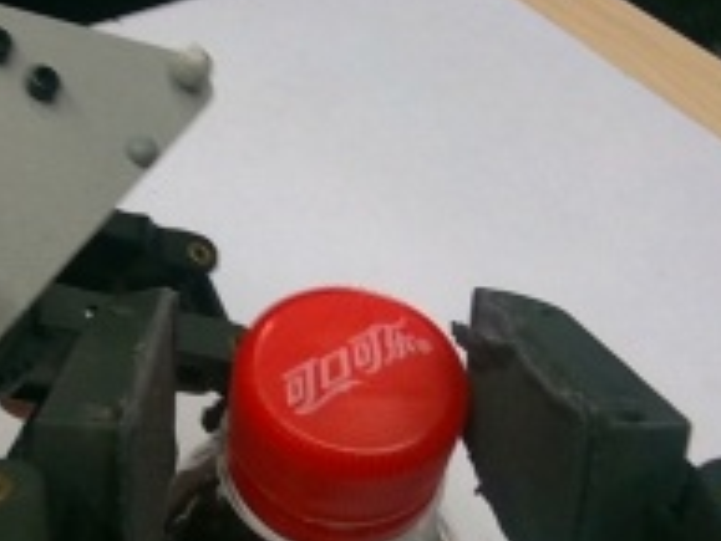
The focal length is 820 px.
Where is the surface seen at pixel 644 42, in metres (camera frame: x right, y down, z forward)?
(0.186, -0.151, 0.577)

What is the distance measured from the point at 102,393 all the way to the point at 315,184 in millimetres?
340

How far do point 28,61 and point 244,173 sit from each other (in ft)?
1.120

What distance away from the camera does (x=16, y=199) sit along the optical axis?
0.242ft

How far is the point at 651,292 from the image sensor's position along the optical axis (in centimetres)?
40.2

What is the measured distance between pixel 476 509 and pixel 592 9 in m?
0.410

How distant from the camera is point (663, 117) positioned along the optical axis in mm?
495

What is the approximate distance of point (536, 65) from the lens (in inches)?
20.22

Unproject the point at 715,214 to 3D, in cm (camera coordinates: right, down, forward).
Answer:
(17.9, -2.8, 44.5)

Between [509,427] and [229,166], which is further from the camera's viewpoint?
[229,166]

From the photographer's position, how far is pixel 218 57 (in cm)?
48.0

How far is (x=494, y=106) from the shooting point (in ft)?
1.584

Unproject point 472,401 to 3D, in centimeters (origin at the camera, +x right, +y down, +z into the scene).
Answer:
(1.5, 1.8, 11.5)

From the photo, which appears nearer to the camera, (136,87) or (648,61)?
(136,87)

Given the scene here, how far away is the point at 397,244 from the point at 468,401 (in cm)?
28.8

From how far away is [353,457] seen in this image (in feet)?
0.321

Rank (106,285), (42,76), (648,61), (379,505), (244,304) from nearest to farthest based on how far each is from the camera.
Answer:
(42,76), (379,505), (106,285), (244,304), (648,61)

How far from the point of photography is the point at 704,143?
0.483 m

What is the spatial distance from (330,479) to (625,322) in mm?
313

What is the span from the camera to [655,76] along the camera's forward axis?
550mm

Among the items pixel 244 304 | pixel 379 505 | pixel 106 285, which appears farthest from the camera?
pixel 244 304

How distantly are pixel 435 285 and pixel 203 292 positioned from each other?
0.725 ft
